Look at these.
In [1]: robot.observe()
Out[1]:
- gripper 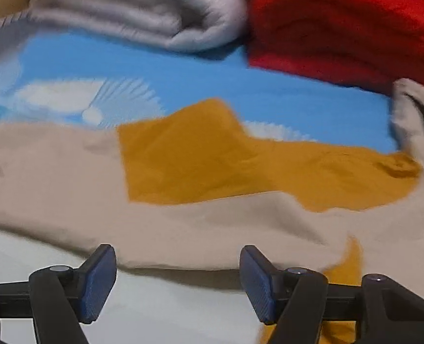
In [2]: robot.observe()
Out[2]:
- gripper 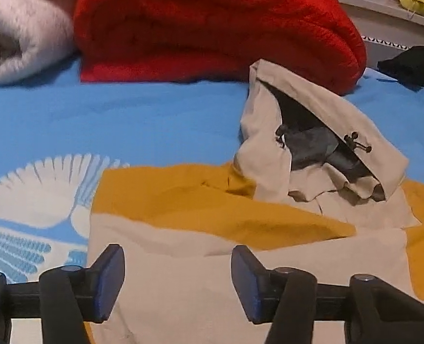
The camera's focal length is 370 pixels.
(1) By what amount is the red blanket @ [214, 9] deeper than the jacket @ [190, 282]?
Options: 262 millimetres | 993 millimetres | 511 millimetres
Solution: 262 millimetres
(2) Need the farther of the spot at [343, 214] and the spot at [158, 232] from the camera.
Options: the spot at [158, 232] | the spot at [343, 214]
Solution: the spot at [343, 214]
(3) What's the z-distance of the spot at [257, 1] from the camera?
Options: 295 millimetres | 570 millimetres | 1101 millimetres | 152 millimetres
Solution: 570 millimetres
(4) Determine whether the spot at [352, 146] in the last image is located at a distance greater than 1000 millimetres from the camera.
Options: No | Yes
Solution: No
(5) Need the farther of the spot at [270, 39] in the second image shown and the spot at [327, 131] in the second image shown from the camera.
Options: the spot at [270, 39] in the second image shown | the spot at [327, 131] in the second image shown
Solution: the spot at [270, 39] in the second image shown
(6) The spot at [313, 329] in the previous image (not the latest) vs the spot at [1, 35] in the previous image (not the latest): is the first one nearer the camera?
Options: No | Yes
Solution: Yes
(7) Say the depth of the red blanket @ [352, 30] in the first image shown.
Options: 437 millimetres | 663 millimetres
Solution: 663 millimetres
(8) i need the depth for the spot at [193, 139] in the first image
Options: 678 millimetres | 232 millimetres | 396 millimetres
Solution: 396 millimetres
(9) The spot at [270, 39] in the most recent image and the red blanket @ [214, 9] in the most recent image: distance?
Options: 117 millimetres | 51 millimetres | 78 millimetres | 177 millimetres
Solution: 117 millimetres
